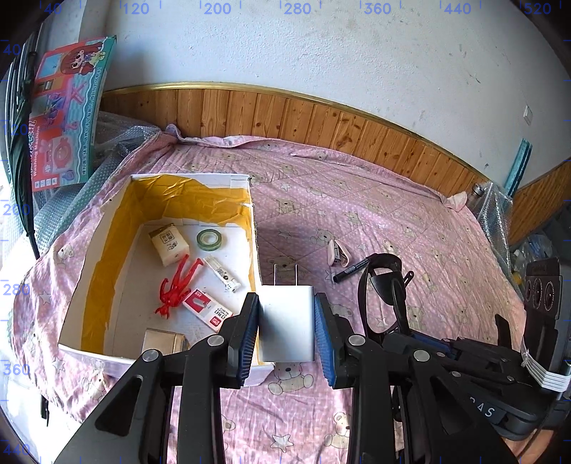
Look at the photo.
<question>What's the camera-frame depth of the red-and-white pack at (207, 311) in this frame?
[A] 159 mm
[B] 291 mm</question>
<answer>[B] 291 mm</answer>
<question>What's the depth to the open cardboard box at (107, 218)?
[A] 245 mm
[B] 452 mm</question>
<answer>[A] 245 mm</answer>
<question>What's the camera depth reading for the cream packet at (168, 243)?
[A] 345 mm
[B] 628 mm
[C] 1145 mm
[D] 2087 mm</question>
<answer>[A] 345 mm</answer>
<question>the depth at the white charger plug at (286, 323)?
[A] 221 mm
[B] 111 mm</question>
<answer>[B] 111 mm</answer>
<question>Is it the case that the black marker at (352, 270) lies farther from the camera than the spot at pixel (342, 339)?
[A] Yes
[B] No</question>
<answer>[A] Yes</answer>
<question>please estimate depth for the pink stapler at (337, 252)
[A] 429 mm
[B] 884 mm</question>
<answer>[A] 429 mm</answer>
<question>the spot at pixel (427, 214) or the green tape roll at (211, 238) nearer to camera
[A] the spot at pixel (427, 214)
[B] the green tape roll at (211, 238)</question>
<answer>[B] the green tape roll at (211, 238)</answer>
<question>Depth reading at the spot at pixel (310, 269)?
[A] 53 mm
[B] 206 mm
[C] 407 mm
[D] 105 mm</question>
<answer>[C] 407 mm</answer>
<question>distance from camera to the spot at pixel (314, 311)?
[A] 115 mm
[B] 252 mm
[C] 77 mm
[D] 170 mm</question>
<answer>[A] 115 mm</answer>
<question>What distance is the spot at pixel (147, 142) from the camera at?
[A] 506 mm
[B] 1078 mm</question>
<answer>[A] 506 mm</answer>
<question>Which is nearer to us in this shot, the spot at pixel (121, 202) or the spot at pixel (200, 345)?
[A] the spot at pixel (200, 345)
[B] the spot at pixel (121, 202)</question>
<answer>[A] the spot at pixel (200, 345)</answer>
